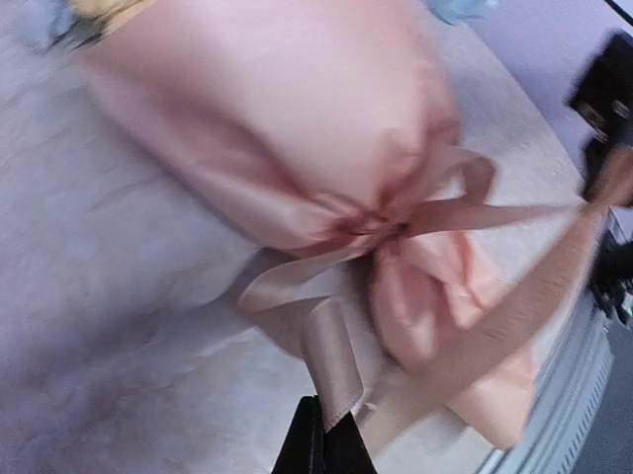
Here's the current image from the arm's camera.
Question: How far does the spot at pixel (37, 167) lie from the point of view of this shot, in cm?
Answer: 16.6

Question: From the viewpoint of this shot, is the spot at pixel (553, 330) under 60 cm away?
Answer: yes

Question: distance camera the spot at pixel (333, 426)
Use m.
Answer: 0.075

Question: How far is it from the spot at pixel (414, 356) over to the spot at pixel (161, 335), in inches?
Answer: 5.6

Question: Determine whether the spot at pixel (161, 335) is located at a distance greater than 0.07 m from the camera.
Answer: yes

